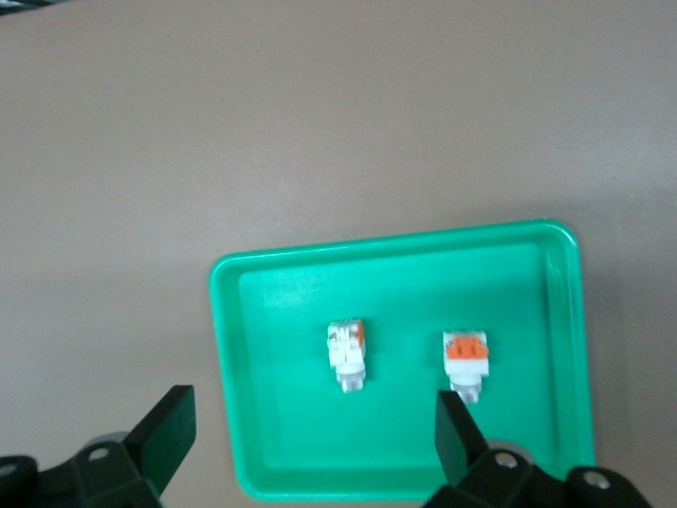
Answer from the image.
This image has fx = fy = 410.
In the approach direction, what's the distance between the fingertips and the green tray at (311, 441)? roughly 24.4 centimetres
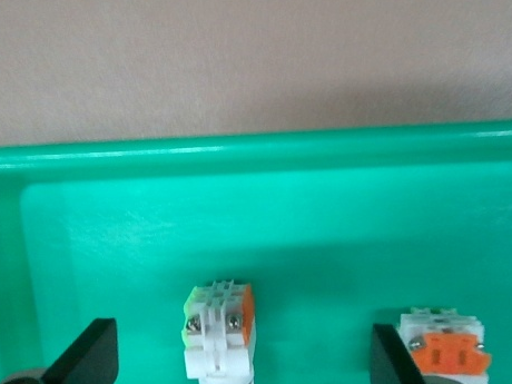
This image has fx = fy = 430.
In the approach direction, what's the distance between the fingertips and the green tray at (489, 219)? roughly 5.8 centimetres
